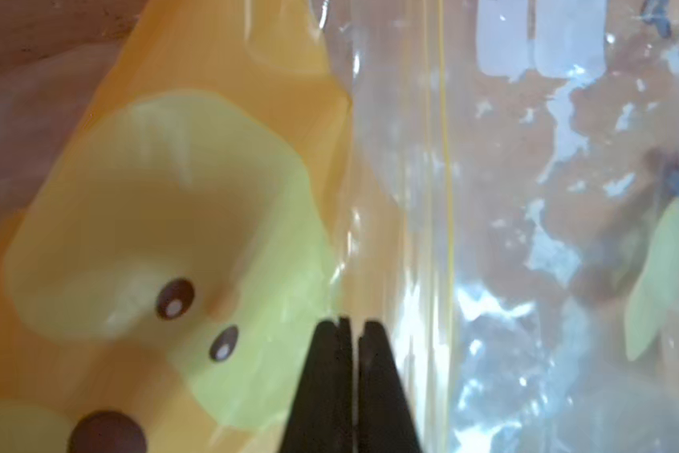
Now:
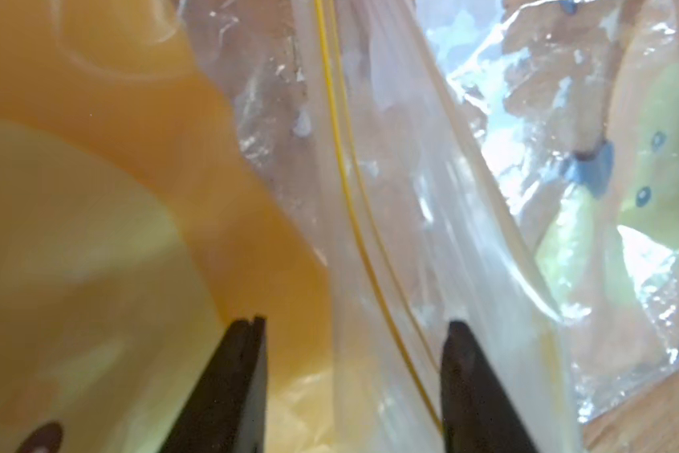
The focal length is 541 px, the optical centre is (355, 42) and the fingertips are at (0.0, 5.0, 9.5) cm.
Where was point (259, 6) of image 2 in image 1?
[365, 30]
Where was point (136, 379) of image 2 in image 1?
[281, 308]
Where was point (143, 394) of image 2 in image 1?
[282, 323]
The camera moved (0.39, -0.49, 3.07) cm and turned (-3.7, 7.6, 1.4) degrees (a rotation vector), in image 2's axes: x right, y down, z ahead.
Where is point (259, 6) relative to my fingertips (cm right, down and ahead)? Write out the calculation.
In image 1: (365, 30)
Lens distortion: small
Without the rotation = (365, 30) rotated by (3.7, -7.6, -1.4) degrees = (292, -5)
Disparity in x = 292 - 259 = 33 px
Pixels from centre = 292 - 355 = -63 px
Depth = (focal length * move right - pixels from centre * move ahead) / disparity = (541 * 0.39 - (-63) * 3.07) / 33 = (210.99 - (-193.41)) / 33 = 404.4 / 33 = 12.3 cm
Right of the camera = (x - centre x) * depth / focal length = (259 - 355) * 12.3 / 541 = -2.2 cm
Down from the camera = (y - centre y) * depth / focal length = (6 - 42) * 12.3 / 541 = -0.8 cm
Offset = (right, down, depth) - fingertips = (-2.2, -0.8, 12.3) - (0.0, 5.0, 9.5) = (-2.2, -5.8, 2.8) cm
Would the fingertips close on that exact spot? no
